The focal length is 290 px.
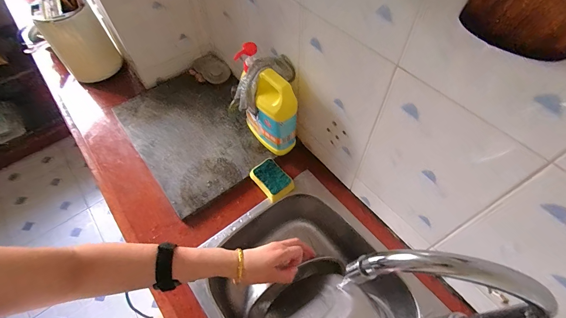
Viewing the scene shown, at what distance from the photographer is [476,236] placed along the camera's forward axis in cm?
41.4

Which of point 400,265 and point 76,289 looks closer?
point 400,265

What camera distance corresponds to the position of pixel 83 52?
2.690 feet

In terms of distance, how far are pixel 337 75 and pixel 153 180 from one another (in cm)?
49.0

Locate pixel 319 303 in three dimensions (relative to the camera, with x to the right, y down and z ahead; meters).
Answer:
(0.056, 0.223, 0.447)

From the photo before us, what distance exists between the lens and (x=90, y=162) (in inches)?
29.62

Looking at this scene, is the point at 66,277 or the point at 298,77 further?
the point at 298,77

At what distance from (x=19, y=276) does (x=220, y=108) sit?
579mm

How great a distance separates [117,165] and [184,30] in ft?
1.420

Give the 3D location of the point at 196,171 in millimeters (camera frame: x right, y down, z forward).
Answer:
(-212, 31, 708)

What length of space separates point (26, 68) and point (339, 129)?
167.9 cm

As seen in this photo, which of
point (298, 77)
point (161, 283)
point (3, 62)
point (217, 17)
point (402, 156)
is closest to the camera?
point (161, 283)

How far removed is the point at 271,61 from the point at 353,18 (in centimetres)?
22.1

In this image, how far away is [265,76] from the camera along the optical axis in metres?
0.566

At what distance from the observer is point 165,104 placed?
83.6cm

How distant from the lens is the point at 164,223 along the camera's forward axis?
25.48 inches

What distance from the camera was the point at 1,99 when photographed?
1.464 metres

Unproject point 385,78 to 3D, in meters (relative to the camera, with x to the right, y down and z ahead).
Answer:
(0.151, -0.118, 0.424)

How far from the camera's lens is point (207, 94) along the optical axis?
2.783 feet

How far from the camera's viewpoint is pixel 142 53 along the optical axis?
2.803 feet

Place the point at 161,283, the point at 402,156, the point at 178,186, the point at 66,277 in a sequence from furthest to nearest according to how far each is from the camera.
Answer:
the point at 178,186 > the point at 402,156 > the point at 161,283 > the point at 66,277

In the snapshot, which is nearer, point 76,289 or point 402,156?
point 76,289

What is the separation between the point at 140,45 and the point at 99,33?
99 millimetres
